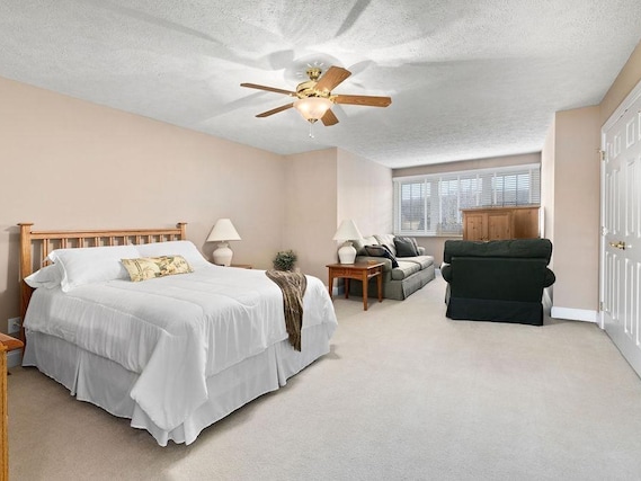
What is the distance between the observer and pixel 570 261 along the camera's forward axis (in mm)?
4042

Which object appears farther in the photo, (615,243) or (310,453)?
(615,243)

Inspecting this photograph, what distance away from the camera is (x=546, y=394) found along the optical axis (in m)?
2.35

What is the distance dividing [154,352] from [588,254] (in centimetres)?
446

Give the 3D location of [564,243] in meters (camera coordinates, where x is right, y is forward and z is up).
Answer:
(2.83, 4.05, -0.04)

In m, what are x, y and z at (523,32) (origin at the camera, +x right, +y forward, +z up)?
(1.37, 2.36, 1.41)

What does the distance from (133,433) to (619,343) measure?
3.94m

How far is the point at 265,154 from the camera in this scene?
5.64 metres

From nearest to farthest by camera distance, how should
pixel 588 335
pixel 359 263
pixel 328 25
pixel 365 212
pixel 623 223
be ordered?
pixel 328 25, pixel 623 223, pixel 588 335, pixel 359 263, pixel 365 212

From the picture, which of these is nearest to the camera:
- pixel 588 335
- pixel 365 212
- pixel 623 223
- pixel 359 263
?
pixel 623 223

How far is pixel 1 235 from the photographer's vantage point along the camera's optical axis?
281 centimetres

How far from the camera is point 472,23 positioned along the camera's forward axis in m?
2.23

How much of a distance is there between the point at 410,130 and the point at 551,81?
1.75 meters

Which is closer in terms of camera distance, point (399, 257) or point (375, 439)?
point (375, 439)

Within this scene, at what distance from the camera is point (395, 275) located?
205 inches

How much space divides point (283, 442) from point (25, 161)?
10.5ft

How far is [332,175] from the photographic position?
5598 mm

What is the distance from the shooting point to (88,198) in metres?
3.37

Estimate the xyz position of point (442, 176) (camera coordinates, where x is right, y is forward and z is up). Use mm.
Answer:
(2666, 7617, 1413)

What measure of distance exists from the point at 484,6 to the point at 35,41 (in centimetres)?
296

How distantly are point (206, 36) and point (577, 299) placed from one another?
461cm

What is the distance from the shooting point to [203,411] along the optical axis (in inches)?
75.4

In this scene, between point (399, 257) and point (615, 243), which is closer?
point (615, 243)
